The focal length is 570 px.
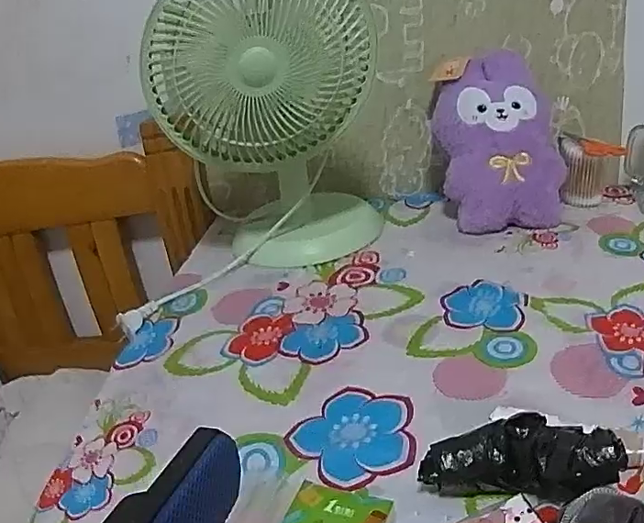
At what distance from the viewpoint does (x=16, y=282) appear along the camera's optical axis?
83.3 cm

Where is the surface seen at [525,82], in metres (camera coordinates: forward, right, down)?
(0.614, 0.232, -0.215)

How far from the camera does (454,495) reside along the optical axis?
29.6 centimetres

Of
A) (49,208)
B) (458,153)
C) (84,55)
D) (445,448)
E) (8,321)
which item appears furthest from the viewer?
(8,321)

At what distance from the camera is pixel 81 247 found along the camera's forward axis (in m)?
0.796

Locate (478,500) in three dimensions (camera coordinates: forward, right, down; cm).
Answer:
(29.0, 8.3, 13.6)

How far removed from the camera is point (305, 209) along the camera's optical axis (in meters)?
0.635

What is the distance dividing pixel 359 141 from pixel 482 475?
1.719 feet

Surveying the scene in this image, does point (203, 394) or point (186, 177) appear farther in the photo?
point (186, 177)

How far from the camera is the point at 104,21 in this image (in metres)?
0.686

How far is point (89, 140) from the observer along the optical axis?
2.491 feet

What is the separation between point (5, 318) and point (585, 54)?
3.215 feet

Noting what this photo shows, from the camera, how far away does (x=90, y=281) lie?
2.687 ft

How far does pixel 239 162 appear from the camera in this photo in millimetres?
538

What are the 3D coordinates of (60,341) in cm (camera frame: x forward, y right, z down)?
(88.4, -45.4, 12.9)

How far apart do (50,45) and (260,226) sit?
0.429 meters

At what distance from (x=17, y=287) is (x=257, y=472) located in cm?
68.7

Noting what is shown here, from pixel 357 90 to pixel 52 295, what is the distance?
625 millimetres

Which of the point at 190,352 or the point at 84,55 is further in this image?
the point at 84,55

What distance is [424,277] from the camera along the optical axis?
53.3 centimetres

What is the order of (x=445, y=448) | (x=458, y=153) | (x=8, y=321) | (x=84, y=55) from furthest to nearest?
(x=8, y=321)
(x=84, y=55)
(x=458, y=153)
(x=445, y=448)

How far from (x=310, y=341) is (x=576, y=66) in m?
0.491
